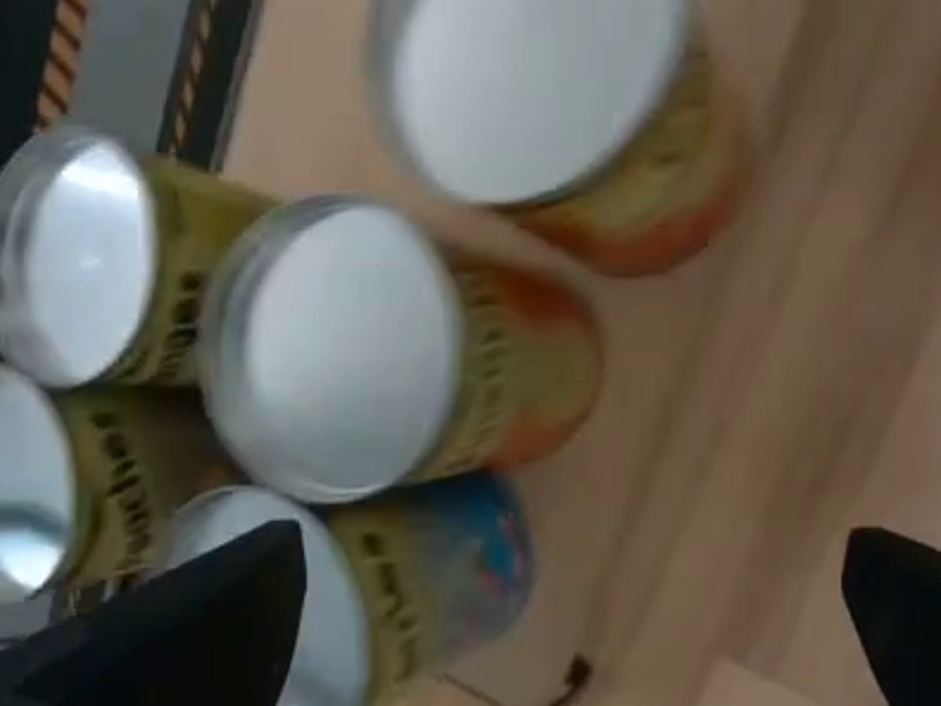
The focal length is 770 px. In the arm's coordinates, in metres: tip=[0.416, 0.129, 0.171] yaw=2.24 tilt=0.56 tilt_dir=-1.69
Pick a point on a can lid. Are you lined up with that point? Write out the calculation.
Can lid: pixel (67, 224)
Spot straight below the gripper: (757, 507)
Error right in the image ≈ -0.148 m
Error up in the image ≈ 0.076 m
Image right, in the arm's axes = (cos(yaw), sin(yaw)) = (cos(2.24), sin(2.24)) = (-0.620, 0.784)
Image up, in the arm's axes = (-sin(yaw), cos(yaw)) = (-0.784, -0.620)
Move = error right × image right + error up × image up = -0.148 × (-0.620, 0.784) + 0.076 × (-0.784, -0.620) = (0.032, -0.163) m
Goal = tip + move = (0.416, 0.129) + (0.032, -0.163) = (0.448, -0.034) m
Length of the move = √(0.032² + (-0.163)²) = 0.166 m
Lined up (within 0.02 m)? 0.166 ≥ 0.02, so no
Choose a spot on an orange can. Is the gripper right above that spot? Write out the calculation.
Orange can: pixel (557, 105)
Spot straight below the gripper: (757, 507)
Error right in the image ≈ -0.020 m
Error up in the image ≈ 0.087 m
Image right, in the arm's axes = (cos(yaw), sin(yaw)) = (cos(2.24), sin(2.24)) = (-0.620, 0.784)
Image up, in the arm's axes = (-sin(yaw), cos(yaw)) = (-0.784, -0.620)
Move = error right × image right + error up × image up = -0.020 × (-0.620, 0.784) + 0.087 × (-0.784, -0.620) = (-0.056, -0.070) m
Goal = tip + move = (0.416, 0.129) + (-0.056, -0.070) = (0.360, 0.059) m
Length of the move = √((-0.056)² + (-0.070)²) = 0.090 m
Lined up (within 0.02 m)? 0.090 ≥ 0.02, so no
